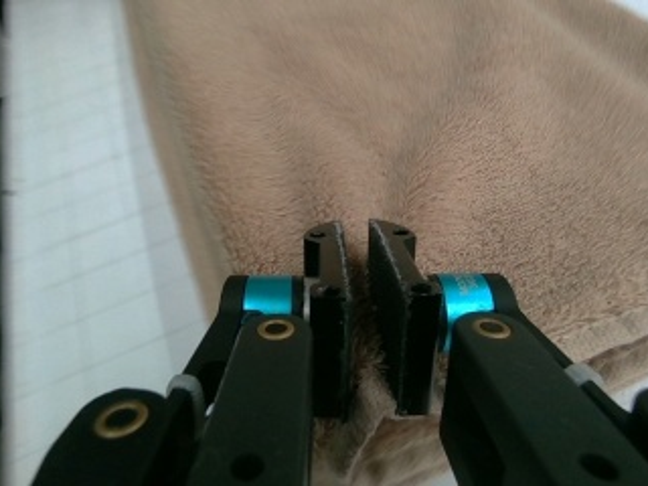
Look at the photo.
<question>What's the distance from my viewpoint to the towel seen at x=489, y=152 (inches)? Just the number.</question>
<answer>7.0</answer>
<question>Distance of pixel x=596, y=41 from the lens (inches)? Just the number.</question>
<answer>8.6</answer>
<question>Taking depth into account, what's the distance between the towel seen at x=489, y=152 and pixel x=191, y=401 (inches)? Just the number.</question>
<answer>6.1</answer>
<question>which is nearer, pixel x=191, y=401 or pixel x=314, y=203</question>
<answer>pixel x=191, y=401</answer>
